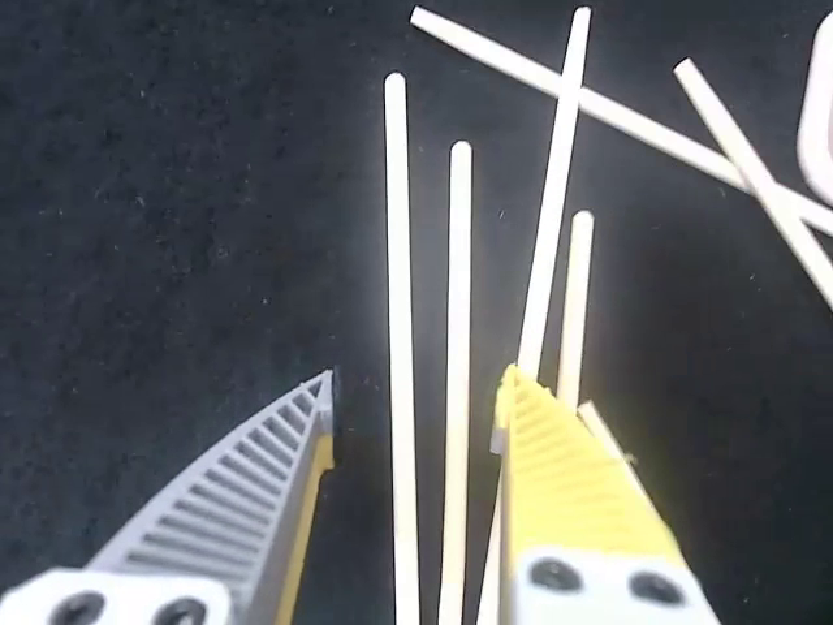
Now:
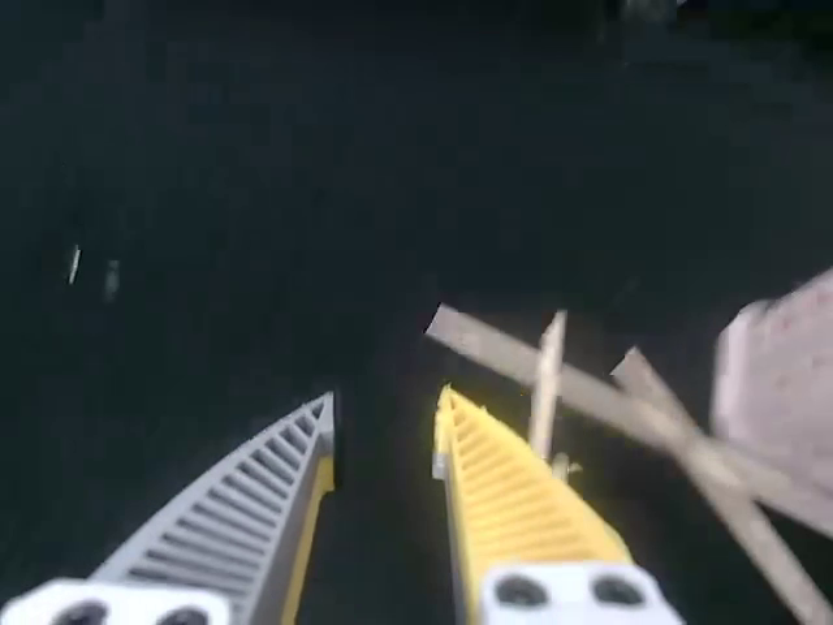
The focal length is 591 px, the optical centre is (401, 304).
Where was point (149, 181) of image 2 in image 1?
out of view
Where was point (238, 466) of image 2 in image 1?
on the gripper
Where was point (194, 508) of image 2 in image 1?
on the gripper
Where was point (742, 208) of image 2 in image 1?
out of view
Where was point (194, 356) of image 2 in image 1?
[57, 99]
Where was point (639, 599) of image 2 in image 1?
on the gripper
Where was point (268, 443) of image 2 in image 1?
on the gripper
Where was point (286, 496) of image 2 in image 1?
on the gripper
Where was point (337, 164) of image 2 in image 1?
out of view
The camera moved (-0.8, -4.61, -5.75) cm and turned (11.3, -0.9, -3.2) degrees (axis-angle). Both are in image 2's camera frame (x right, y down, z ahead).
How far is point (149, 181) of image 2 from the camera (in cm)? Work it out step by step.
Match in image 1: out of view, so can't triangulate
Depth by eye ≈ 25.2 cm
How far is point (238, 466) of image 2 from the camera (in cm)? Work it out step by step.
Match in image 1: it moves with the camera, so can't triangulate
Depth by eye ≈ 10.1 cm
